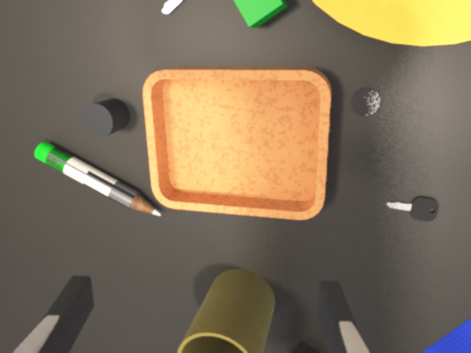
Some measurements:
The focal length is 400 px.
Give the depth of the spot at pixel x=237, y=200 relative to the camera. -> 13.8 in
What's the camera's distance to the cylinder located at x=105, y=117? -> 13.2 in
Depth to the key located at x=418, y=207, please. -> 12.7 in
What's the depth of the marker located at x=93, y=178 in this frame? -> 14.8 in
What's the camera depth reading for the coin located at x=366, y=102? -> 12.1 in
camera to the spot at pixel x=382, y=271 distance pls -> 13.9 in
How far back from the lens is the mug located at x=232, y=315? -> 12.8 in
